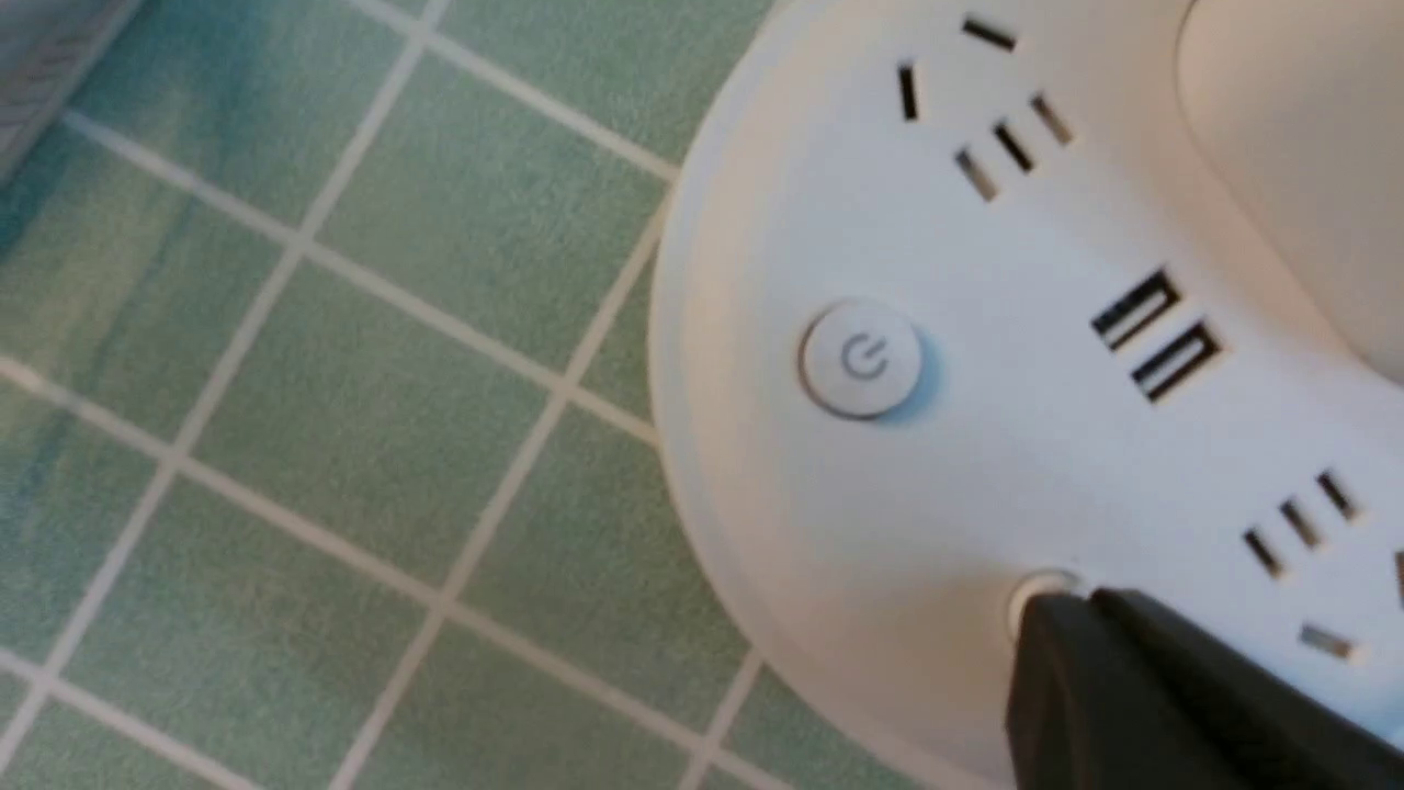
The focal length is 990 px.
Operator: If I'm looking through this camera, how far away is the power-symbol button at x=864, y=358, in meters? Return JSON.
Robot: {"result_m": 0.120}
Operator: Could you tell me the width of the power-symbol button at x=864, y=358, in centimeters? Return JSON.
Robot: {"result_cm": 1.4}
